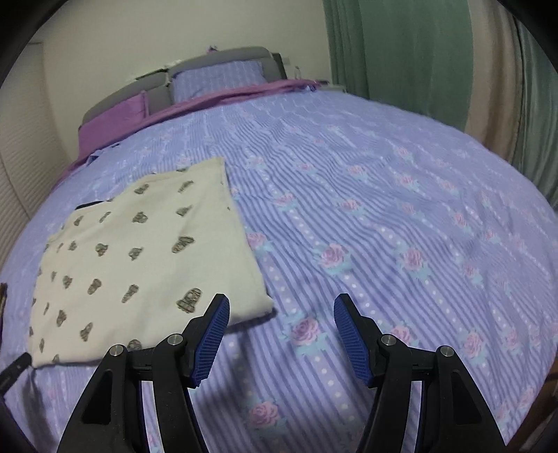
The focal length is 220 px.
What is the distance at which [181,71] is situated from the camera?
1188mm

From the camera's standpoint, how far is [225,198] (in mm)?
218

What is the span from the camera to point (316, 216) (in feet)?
0.664

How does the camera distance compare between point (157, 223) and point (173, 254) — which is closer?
point (173, 254)

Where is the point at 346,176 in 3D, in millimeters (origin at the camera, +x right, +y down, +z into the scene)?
(76, -74, 242)

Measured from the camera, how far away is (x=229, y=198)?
218 millimetres

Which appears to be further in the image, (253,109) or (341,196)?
(253,109)

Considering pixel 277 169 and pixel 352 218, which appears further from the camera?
pixel 277 169

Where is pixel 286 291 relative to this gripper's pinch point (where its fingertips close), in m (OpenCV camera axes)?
(0.002, 0.002, 0.026)

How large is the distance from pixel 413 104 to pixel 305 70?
122.3cm

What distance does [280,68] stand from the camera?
4.756ft

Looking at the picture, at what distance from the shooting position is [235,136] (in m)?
0.366

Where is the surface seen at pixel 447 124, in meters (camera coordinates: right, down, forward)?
(1.000, -0.692, 0.871)

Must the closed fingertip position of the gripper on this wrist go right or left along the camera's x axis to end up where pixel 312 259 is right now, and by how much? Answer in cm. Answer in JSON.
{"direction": "right", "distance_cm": 2.3}

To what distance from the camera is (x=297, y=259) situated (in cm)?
17.3

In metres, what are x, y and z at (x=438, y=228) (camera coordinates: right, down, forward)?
(0.155, -0.010, 0.173)

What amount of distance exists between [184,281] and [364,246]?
149mm

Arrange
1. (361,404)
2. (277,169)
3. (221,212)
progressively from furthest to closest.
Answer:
(277,169)
(221,212)
(361,404)

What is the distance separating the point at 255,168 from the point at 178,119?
23.14 inches

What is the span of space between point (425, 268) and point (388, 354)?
0.118 meters

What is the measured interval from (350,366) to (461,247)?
0.513 ft

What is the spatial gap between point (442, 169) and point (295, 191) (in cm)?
23.1

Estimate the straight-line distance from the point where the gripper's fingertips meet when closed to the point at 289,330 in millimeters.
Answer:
27

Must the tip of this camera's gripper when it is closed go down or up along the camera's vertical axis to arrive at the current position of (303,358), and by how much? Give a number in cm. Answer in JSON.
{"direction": "down", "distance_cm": 4.1}

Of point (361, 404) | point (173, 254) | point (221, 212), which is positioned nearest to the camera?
point (361, 404)

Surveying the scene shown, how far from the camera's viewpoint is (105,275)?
17.5cm

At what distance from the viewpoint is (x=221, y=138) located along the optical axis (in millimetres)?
371
